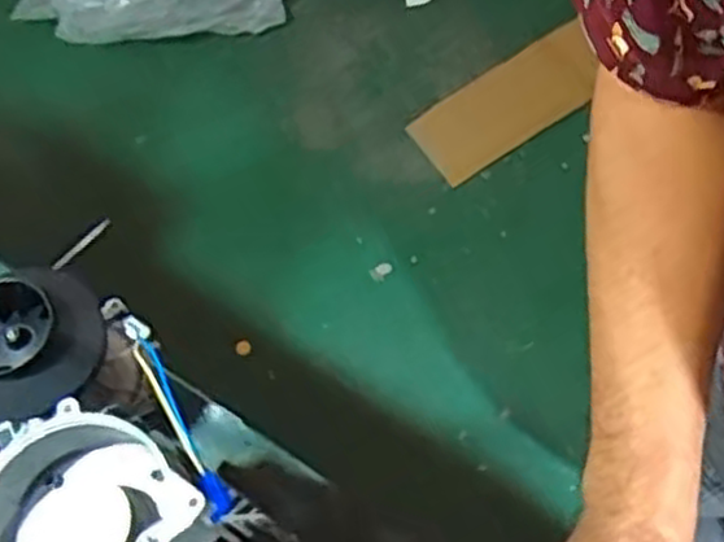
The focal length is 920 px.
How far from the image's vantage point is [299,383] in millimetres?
1462

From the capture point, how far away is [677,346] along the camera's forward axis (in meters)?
0.42

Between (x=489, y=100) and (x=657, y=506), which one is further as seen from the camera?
(x=489, y=100)

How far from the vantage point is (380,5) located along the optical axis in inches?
71.89

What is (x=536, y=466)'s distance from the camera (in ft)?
4.54

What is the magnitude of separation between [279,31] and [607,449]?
1.47m

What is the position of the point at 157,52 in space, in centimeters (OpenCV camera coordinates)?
(-36.7, -40.3, 178.3)

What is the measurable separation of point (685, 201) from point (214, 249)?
1.21 metres

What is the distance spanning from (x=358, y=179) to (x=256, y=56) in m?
0.31

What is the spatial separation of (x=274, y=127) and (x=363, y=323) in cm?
41.7

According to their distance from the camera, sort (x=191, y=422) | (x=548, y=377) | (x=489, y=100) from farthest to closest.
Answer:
1. (x=489, y=100)
2. (x=548, y=377)
3. (x=191, y=422)

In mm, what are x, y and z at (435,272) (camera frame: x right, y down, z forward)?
(130, 4, 1574)

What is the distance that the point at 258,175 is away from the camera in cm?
164.6

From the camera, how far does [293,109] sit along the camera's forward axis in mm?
1710

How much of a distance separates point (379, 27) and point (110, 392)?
1248 mm

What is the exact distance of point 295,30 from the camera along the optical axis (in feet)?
5.83

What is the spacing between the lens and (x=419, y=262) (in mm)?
1581

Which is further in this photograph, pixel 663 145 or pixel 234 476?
pixel 234 476

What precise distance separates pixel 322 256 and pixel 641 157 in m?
1.18

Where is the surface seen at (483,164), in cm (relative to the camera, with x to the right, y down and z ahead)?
(22.6, -19.7, 167.6)

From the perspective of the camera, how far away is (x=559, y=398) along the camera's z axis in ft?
4.78

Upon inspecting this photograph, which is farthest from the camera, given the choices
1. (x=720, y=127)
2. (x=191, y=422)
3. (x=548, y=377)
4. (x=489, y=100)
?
(x=489, y=100)

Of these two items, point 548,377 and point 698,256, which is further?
point 548,377
